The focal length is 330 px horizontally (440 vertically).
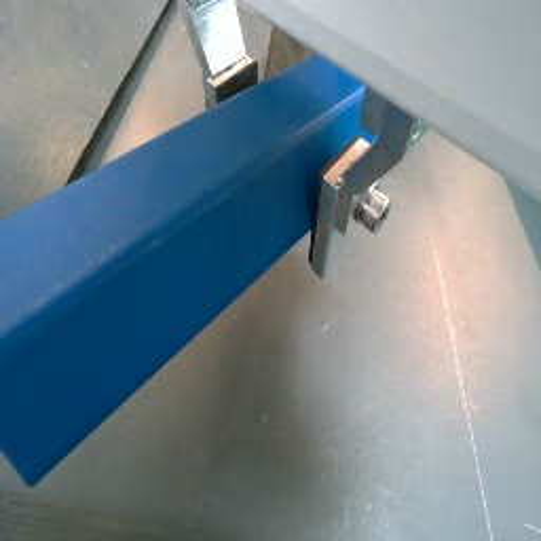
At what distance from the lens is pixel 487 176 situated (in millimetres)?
266

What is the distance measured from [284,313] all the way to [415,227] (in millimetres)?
112

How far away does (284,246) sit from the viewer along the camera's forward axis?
0.139 m

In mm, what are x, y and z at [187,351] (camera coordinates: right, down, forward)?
(-41, 33, 176)

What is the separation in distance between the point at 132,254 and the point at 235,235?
3.7 cm

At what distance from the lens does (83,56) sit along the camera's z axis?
0.814 feet

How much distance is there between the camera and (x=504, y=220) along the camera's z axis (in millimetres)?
243

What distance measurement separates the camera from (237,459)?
153 millimetres

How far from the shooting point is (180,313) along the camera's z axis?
0.359 ft

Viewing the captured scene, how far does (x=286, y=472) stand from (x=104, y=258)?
110 mm

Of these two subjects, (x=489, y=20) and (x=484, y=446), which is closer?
(x=489, y=20)

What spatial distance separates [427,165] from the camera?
267 millimetres

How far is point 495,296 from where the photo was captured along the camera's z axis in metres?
0.209

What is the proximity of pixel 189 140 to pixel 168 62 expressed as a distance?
0.235m

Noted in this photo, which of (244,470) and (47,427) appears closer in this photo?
(47,427)

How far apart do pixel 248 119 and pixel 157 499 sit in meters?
0.126

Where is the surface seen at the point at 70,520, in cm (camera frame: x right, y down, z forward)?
(-7.9, 7.7, 13.3)

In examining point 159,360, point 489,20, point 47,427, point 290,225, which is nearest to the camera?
point 489,20

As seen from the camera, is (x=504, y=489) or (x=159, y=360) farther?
(x=504, y=489)

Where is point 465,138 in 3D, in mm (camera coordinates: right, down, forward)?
(37, -18, 60)

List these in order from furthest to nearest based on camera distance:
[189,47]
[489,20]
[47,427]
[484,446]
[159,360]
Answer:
[189,47], [484,446], [159,360], [47,427], [489,20]

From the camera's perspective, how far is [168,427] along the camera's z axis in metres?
0.157

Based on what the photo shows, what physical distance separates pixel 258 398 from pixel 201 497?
0.043 m
